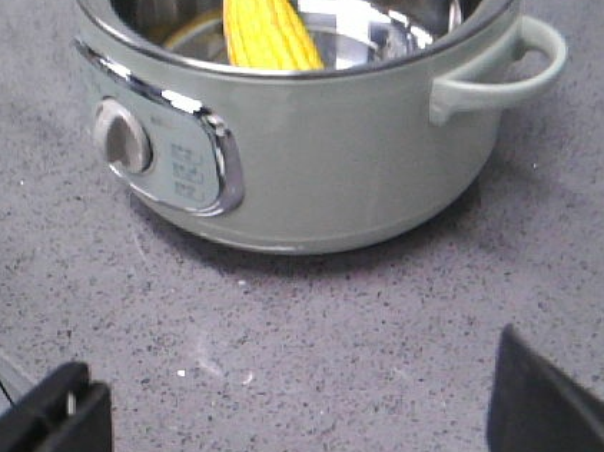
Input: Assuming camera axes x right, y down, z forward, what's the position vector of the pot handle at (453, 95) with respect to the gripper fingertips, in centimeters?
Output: [7.3, -8.5, 19.7]
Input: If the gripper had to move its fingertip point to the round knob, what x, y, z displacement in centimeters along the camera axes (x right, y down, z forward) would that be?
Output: [-8.2, -6.8, 23.3]
